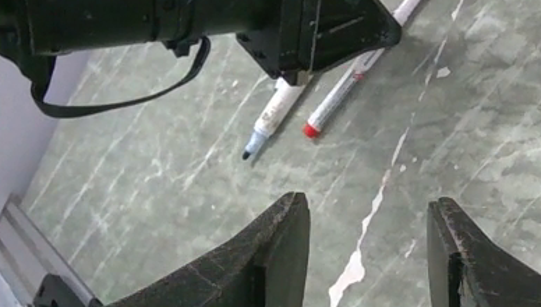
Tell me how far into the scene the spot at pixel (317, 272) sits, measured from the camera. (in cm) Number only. 36.5
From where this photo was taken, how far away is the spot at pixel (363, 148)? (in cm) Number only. 36.9
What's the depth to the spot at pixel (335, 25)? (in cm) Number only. 33.5
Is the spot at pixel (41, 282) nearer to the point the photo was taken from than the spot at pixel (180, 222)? no
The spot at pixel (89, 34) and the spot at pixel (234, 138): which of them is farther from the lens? spot at pixel (234, 138)
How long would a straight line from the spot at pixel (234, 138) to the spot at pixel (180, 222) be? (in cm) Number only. 7.9
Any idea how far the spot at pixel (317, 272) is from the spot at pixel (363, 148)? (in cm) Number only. 7.9
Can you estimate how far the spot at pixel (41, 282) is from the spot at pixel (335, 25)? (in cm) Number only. 41.4
